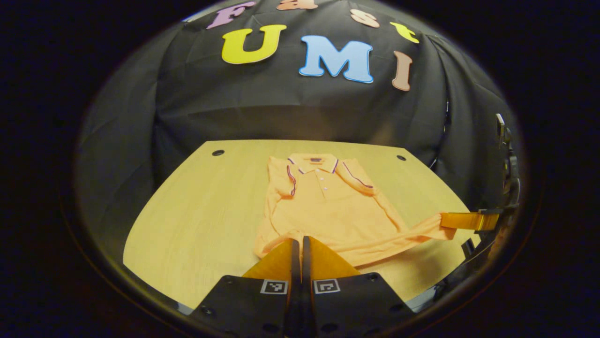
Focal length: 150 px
Report the depth value at point (294, 142).
Answer: about 0.723 m
Point (418, 111) and point (406, 81): which one is nearer to the camera?
Answer: point (406, 81)
Taking depth into account, what's the distance between point (320, 77) and point (323, 72)?
Answer: about 0.036 m
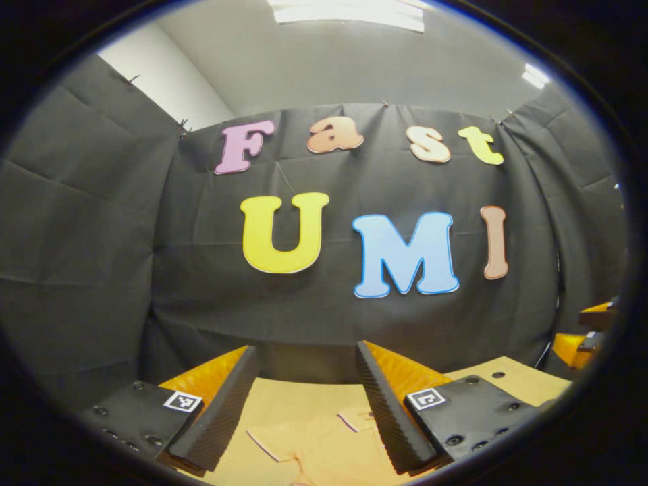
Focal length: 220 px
Report the depth value at point (439, 298).
Answer: about 0.650 m
Taking depth into account, what's the distance between point (162, 260) and point (439, 298)?
Answer: about 1.186 m
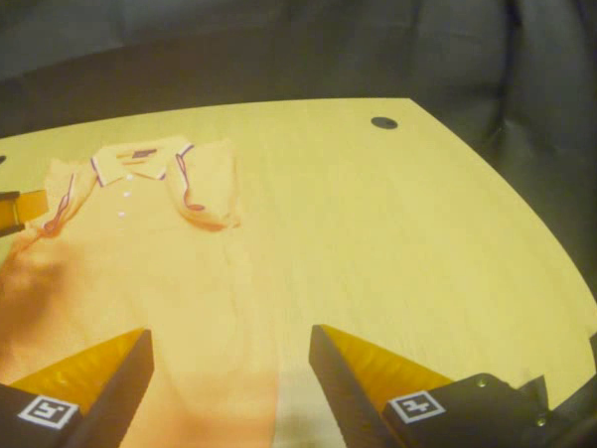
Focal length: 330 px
Report the depth value at point (171, 235).
Answer: about 0.336 m
Taking depth into account, what's the distance between point (205, 235) and point (451, 224)?
Answer: about 0.302 m
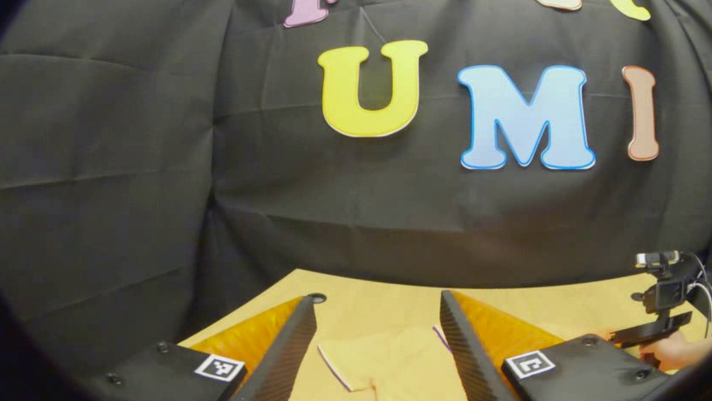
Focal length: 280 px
Report the depth value at point (388, 128).
Answer: about 0.751 m
Taking depth into account, what's the distance between point (511, 176) and point (495, 256)?
Answer: about 0.252 m
